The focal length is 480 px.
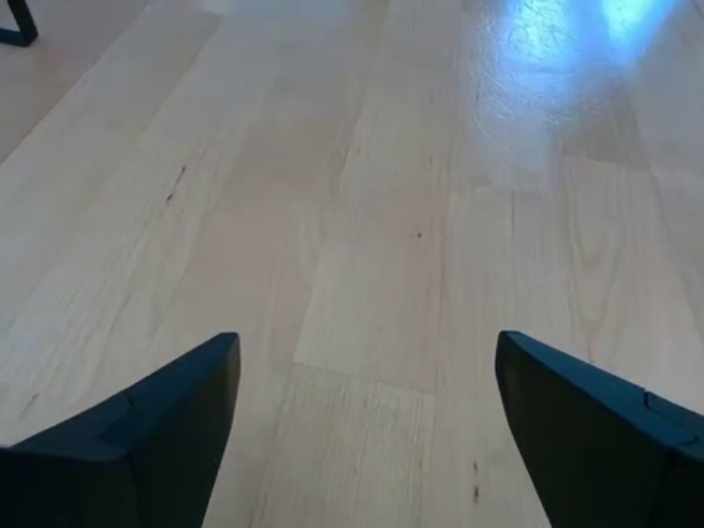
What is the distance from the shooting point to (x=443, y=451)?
145mm

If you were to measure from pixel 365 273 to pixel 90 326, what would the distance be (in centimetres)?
9.8

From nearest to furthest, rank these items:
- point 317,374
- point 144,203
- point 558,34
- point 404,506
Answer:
point 404,506 → point 317,374 → point 144,203 → point 558,34

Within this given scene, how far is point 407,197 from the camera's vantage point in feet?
0.679

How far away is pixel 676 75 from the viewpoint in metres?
0.293

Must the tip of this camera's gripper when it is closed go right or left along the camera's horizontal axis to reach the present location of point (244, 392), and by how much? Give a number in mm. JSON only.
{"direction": "left", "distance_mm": 36}

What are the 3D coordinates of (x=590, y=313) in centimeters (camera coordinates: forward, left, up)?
(18.2, -8.8, -1.8)

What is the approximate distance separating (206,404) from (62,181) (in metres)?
0.154

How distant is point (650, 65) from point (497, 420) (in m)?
0.260

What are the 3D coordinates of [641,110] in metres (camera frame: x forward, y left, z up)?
(0.267, -0.156, 0.083)

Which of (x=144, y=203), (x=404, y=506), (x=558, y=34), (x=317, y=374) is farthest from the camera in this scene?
(x=558, y=34)

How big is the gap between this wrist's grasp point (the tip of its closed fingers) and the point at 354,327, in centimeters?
5.6

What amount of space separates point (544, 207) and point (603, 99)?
0.334ft

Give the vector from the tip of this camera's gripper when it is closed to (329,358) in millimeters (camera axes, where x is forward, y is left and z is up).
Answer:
(48, 10, -11)

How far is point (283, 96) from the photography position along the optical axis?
0.239 m

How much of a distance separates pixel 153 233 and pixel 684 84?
304mm

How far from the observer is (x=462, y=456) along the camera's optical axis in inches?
5.68

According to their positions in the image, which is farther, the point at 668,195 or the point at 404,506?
the point at 668,195

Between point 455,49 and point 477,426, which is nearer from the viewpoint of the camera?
point 477,426

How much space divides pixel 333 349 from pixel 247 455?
43 mm

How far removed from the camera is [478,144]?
234mm

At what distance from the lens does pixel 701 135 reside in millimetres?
259

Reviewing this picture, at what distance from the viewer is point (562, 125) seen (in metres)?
0.251

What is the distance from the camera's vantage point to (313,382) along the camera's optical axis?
152mm

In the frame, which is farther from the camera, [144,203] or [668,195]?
[668,195]

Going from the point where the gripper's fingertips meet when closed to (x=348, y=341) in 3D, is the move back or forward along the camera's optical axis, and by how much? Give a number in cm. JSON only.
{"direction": "forward", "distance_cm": 5.3}

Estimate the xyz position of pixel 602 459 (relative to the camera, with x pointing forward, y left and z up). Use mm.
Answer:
(73, -37, -29)
